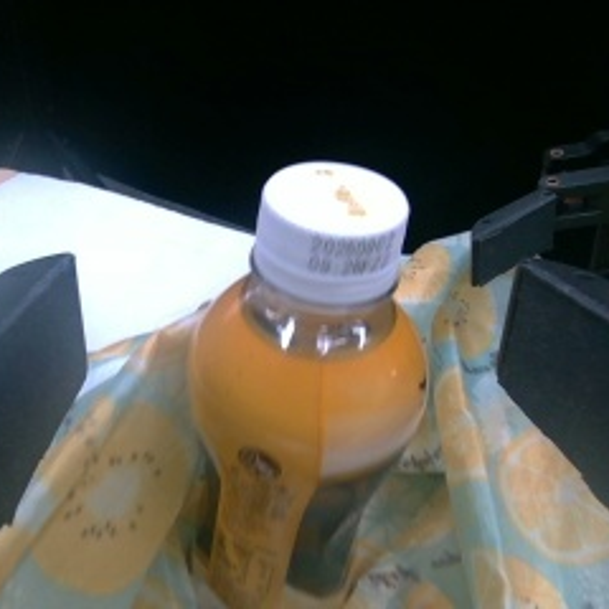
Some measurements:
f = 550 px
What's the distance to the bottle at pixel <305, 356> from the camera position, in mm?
The camera is 121 mm from the bottle at pixel <305, 356>.
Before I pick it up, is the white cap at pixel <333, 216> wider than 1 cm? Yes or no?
Yes.
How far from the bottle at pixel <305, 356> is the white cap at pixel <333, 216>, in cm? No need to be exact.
Around 3 cm.
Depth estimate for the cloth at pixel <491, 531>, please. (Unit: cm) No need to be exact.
Somewhere near 18 cm.
